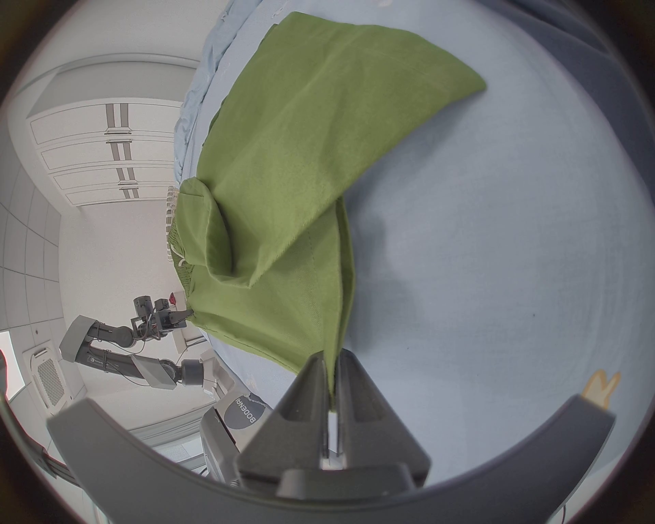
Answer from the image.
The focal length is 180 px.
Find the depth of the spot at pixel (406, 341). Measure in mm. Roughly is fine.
68 millimeters.
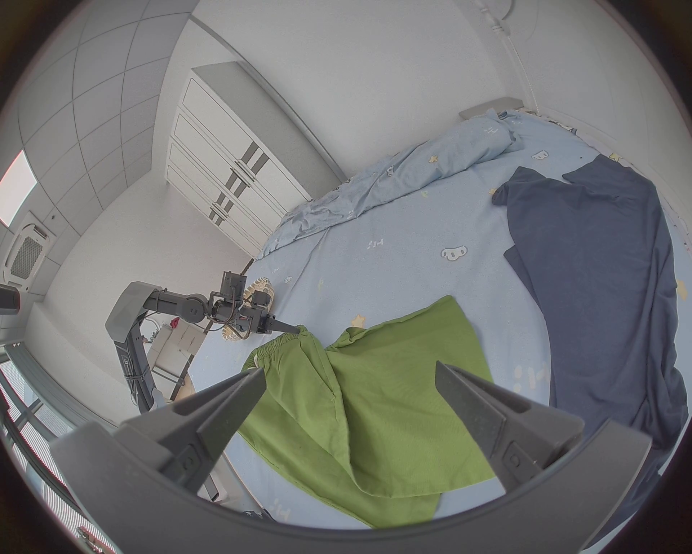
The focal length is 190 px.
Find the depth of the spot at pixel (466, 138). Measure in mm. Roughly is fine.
456 millimeters.
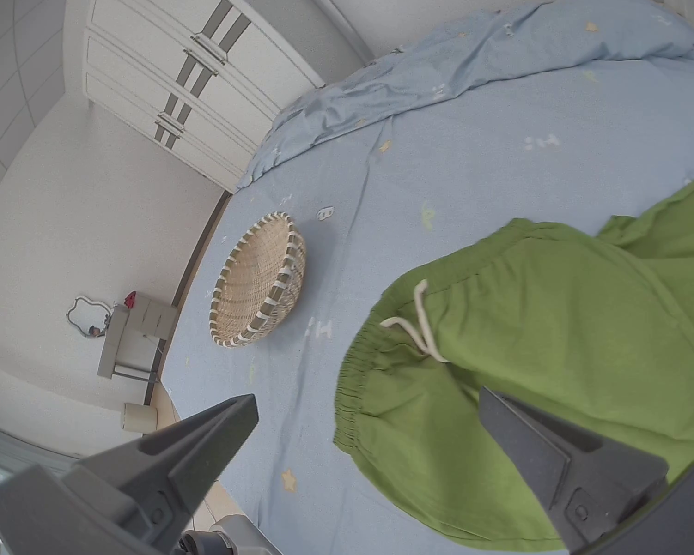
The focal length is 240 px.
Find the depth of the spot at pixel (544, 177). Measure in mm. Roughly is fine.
230 millimeters.
